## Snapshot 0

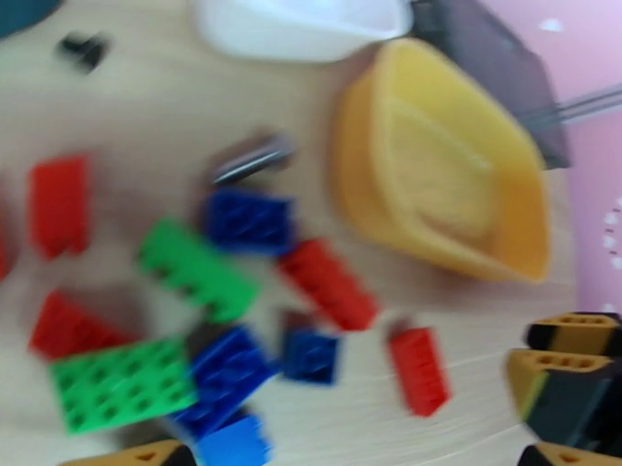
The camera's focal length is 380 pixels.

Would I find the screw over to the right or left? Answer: Left.
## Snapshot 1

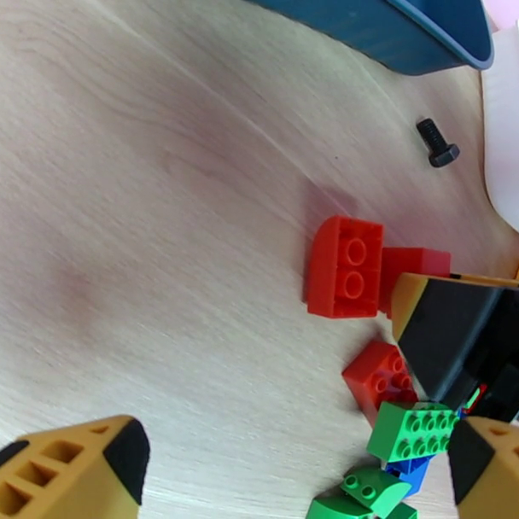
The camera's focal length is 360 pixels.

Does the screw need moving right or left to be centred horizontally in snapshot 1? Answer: Left.
